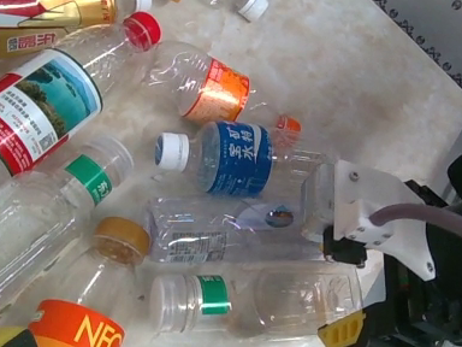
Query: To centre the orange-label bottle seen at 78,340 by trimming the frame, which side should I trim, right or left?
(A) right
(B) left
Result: A
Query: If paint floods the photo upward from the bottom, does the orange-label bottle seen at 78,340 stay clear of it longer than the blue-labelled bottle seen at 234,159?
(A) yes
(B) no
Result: B
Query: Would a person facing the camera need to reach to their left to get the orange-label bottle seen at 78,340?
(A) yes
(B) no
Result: B
